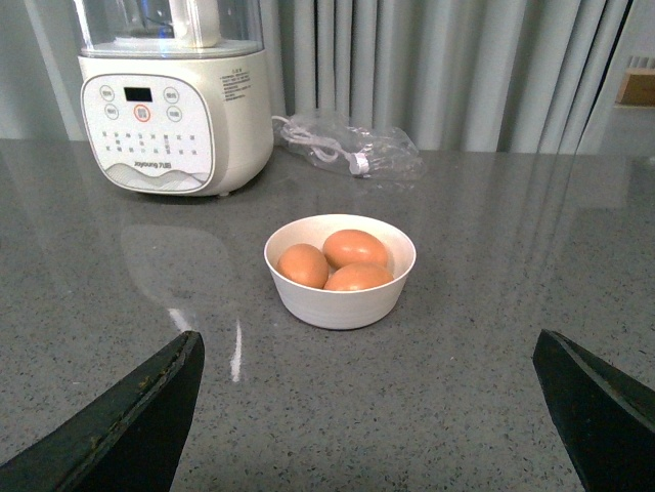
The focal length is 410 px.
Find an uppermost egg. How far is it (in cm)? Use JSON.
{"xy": [355, 247], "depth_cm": 34.1}
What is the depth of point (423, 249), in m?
0.415
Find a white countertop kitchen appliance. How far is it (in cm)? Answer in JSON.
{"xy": [175, 114], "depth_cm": 43.3}
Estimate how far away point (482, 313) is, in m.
0.329
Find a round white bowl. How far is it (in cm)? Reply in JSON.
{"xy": [340, 297], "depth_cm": 27.7}
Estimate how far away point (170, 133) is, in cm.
44.4
